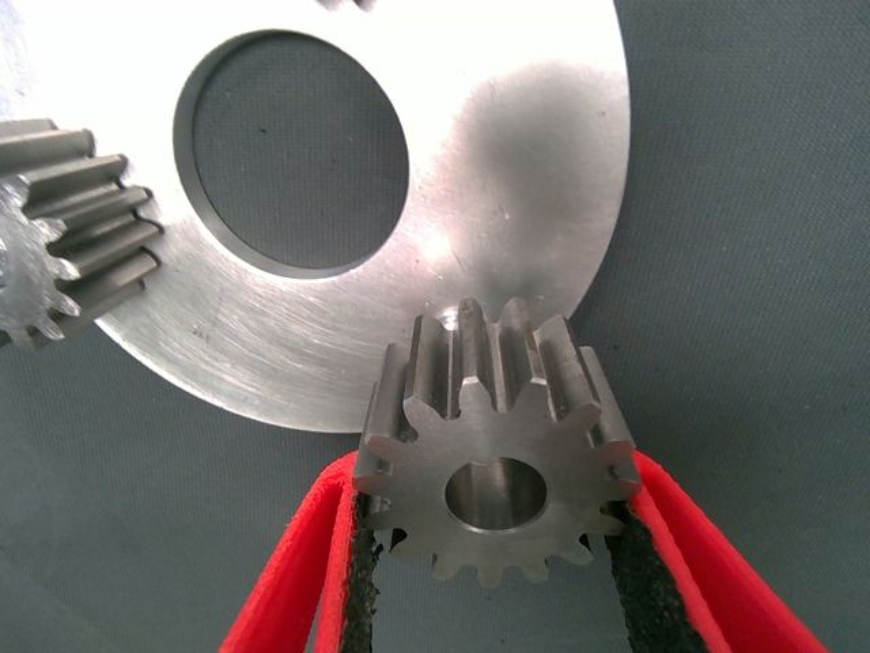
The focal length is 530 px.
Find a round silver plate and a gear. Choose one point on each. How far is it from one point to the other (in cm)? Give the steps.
Round silver plate: at (509, 91), depth ≈ 9.8 cm
Gear: at (496, 445), depth ≈ 7.4 cm
Gap across the image ≈ 6.1 cm
Depth gap = 9.8 − 7.4 = 2.4 cm
Straight-line distance = √(gap across the image² + depth gap²) = √(6.1² + 2.4²) = 6.6 cm
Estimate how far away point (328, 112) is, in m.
0.109
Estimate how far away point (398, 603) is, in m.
0.183
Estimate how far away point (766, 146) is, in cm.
10.4
